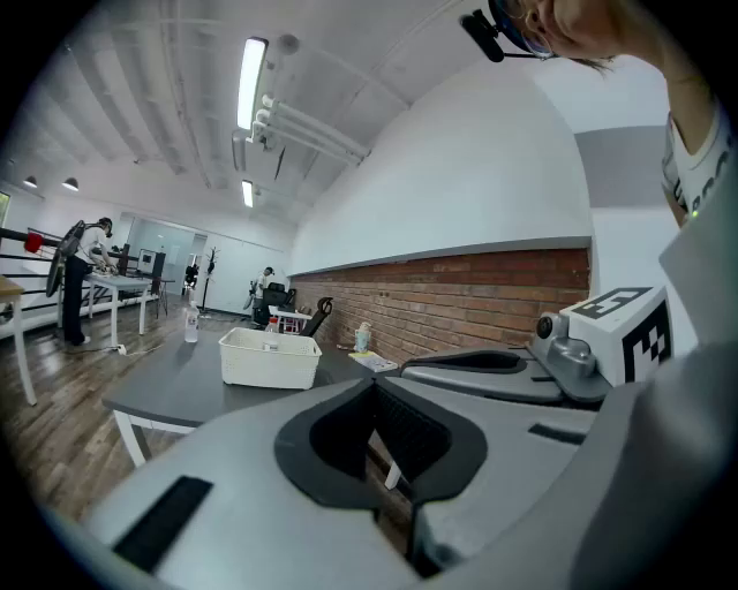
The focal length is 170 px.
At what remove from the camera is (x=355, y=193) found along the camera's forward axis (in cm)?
179.5

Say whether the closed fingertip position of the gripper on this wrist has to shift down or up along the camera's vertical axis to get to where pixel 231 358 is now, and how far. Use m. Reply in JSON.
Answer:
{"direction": "down", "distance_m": 0.163}

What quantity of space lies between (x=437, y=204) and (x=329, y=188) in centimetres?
279.7

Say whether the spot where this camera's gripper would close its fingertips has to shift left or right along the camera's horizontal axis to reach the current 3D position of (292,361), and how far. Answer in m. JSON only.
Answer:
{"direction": "left", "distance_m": 0.278}

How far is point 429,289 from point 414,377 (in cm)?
90.0

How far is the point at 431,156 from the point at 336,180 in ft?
7.42

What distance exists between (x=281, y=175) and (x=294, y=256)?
1.99 meters

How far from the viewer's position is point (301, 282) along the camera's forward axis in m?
3.58

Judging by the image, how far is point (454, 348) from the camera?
2.514 ft

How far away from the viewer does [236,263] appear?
14.013ft

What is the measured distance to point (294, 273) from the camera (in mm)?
3745

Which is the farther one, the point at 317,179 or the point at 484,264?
the point at 317,179

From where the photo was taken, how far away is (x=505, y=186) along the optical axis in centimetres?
53.9

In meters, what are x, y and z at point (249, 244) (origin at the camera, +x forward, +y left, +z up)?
(4.433, 3.522, 1.410)

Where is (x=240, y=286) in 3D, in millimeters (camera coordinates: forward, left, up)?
(4360, 3730, 190)

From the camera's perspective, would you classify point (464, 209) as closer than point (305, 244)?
Yes

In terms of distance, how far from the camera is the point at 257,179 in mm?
2412

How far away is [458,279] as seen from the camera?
82.4 centimetres

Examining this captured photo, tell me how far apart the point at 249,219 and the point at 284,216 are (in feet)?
3.44

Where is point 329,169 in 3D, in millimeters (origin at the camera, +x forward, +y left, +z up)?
(2577, 696, 2099)

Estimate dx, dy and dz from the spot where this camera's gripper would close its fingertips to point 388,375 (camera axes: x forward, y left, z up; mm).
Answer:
(801, -91, -402)

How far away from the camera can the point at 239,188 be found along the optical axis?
3711 millimetres

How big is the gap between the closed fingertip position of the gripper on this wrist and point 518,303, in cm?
74.7

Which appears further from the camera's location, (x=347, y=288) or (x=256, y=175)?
(x=256, y=175)

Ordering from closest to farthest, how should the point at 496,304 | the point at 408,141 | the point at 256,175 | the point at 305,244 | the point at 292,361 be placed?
the point at 292,361, the point at 496,304, the point at 408,141, the point at 256,175, the point at 305,244

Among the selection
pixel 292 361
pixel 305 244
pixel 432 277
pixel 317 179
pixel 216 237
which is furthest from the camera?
pixel 216 237

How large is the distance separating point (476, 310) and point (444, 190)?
635 mm
